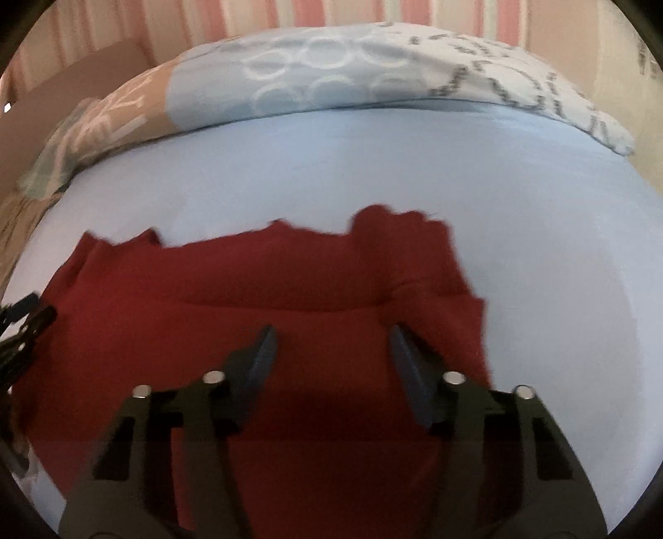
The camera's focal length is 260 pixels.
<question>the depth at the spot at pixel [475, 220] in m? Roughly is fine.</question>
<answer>0.19 m.</answer>
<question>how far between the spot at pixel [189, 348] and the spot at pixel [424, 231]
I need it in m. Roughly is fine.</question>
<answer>0.15 m.</answer>
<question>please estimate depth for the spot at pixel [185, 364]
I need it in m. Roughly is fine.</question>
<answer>0.11 m.</answer>
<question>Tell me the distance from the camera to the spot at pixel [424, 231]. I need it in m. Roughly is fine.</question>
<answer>0.14 m.</answer>
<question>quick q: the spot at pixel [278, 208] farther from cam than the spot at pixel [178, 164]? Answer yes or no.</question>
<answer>No.</answer>
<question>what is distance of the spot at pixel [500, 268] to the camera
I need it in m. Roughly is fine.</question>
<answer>0.16 m.</answer>
